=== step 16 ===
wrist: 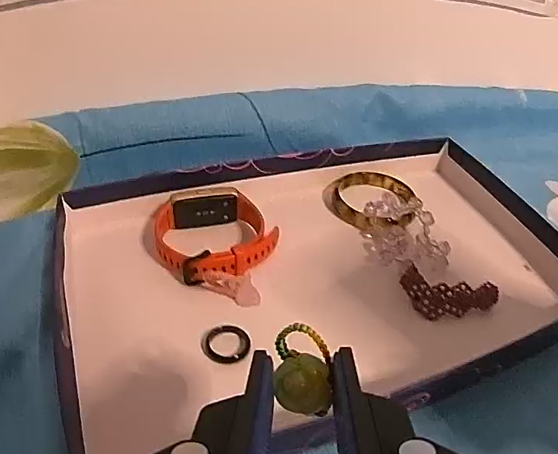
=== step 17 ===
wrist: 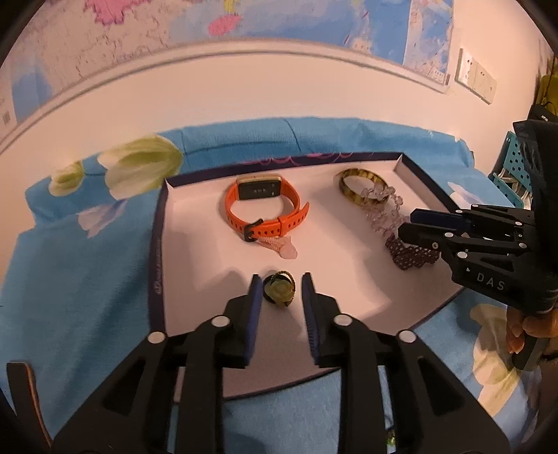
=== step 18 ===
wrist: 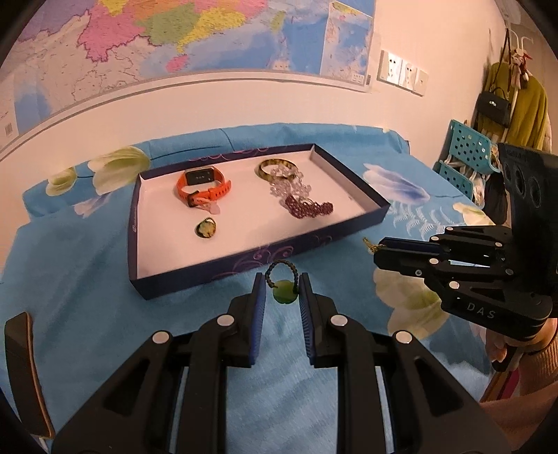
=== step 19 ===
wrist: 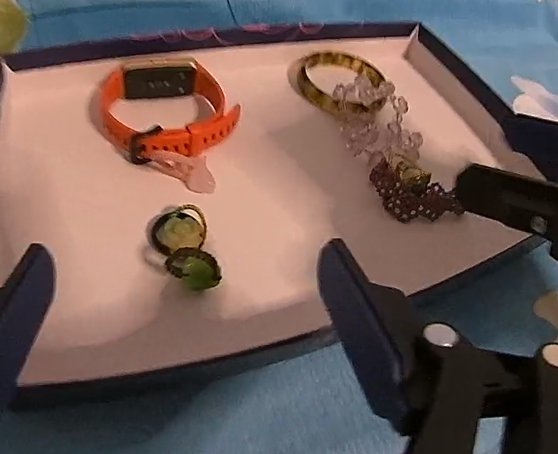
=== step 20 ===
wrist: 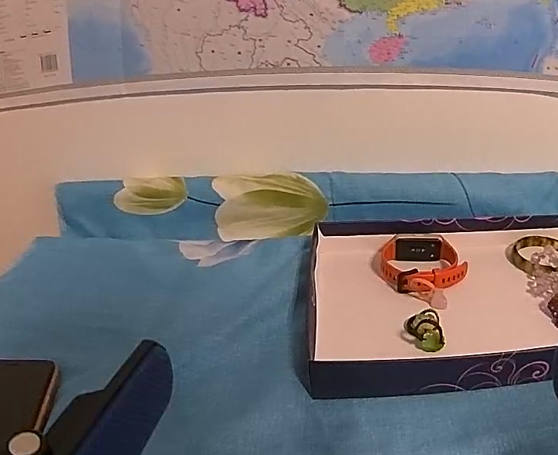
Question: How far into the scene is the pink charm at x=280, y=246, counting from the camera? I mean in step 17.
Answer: It's about 6.6 inches away.

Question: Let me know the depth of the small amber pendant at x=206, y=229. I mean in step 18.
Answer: 8.5 inches, roughly.

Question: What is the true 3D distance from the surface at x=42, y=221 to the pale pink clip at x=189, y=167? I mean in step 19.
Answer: About 2.9 inches apart.

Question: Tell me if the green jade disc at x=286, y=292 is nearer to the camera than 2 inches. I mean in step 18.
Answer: no

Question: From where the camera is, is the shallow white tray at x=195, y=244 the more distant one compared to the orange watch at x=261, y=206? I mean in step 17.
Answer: no

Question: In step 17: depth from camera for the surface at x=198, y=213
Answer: It's 7.4 inches away.

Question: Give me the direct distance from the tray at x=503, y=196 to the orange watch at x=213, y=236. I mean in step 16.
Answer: Looks like 8.2 inches.

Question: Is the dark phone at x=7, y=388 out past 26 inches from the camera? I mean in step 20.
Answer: no

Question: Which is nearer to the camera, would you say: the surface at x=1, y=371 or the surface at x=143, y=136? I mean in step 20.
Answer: The surface at x=1, y=371.

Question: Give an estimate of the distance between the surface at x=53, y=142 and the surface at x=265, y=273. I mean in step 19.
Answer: 4.9 inches or so.

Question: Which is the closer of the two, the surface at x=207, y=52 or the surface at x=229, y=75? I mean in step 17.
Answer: That's the surface at x=207, y=52.

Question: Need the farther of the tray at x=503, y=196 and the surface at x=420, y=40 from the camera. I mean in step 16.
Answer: The surface at x=420, y=40 is deeper.

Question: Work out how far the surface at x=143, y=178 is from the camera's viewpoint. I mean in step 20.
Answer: Its depth is about 21.1 inches.

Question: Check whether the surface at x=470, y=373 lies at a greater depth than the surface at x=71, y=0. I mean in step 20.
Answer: no

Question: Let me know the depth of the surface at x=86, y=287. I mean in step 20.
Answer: Around 15.9 inches.

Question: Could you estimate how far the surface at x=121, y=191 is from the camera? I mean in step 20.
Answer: Close to 20.7 inches.

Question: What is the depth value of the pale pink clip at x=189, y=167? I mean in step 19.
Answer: About 8.0 inches from the camera.

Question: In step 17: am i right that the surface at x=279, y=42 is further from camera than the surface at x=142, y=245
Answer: yes

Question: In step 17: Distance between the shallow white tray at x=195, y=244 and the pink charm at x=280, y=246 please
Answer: Straight line: 2.7 inches.

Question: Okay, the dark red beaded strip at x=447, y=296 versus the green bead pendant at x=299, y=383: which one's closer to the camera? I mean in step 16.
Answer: The green bead pendant is nearer the lens.

